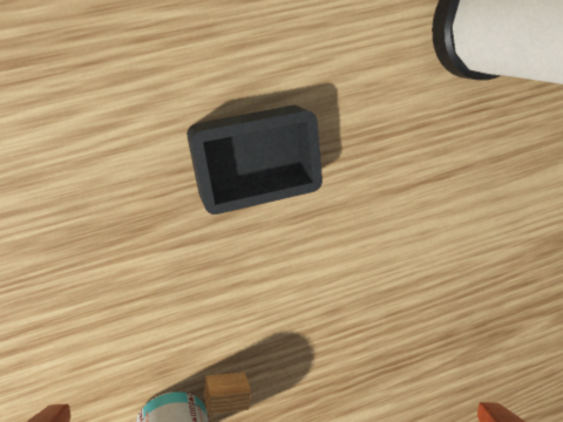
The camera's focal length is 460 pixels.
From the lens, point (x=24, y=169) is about thirty-two centimetres away.
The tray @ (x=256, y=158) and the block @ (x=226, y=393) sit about twenty-one centimetres from each other.
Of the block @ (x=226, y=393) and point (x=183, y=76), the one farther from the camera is the block @ (x=226, y=393).
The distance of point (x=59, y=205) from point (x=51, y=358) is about fourteen centimetres.
